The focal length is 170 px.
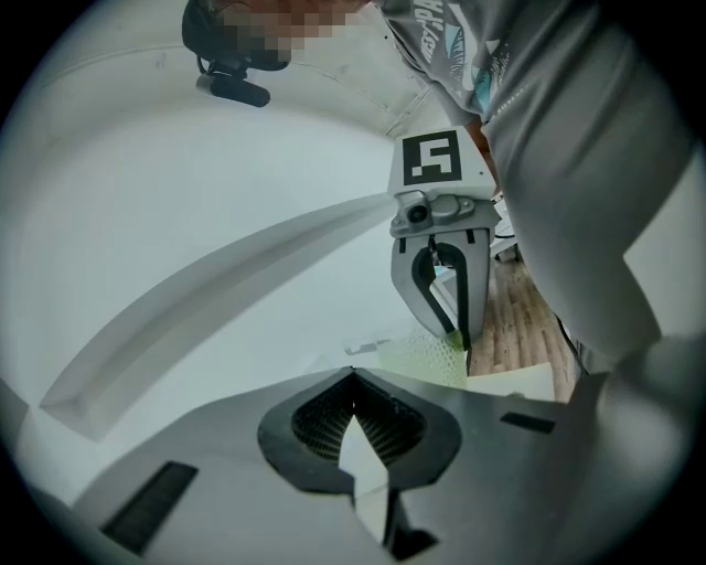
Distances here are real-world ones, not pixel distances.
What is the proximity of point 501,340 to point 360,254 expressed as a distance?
4.222ft

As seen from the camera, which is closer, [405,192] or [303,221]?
[405,192]

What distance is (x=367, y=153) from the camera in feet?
4.610

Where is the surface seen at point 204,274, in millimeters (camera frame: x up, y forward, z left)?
(33, 410, 453)

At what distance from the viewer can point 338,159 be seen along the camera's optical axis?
0.997m

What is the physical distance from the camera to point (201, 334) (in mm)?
395

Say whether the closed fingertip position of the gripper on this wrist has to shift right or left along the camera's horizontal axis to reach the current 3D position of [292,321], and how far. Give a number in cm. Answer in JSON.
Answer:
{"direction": "left", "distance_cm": 22.4}

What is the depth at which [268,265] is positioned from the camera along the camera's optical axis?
2.029 ft

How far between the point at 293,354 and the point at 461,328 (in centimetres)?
53.7

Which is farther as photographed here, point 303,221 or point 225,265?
point 303,221

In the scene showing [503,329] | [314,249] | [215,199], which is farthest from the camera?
[503,329]

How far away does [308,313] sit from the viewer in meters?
0.619

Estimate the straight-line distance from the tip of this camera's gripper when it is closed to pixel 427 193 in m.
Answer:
0.143

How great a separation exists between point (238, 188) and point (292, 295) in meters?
0.455

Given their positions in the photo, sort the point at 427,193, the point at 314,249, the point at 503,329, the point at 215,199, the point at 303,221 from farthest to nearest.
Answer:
1. the point at 503,329
2. the point at 314,249
3. the point at 303,221
4. the point at 215,199
5. the point at 427,193

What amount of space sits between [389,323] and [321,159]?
3.450ft

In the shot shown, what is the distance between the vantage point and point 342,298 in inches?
28.79

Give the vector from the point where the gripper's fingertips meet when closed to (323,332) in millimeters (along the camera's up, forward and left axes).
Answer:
(-129, 508, 119)

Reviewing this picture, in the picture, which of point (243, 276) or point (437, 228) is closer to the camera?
point (437, 228)

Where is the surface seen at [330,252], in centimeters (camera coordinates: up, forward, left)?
(16.4, 81.6, 11.1)

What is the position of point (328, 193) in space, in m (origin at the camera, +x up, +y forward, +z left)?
(0.444, 0.743, 0.119)

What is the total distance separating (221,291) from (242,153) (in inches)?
25.01

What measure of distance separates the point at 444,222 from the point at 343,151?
4.647ft

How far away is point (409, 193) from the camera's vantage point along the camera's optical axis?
0.427 ft

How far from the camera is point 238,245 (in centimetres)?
45.0

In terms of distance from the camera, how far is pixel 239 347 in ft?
1.466

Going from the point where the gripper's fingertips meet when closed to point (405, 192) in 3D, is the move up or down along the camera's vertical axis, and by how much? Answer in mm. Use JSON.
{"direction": "up", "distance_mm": 135}
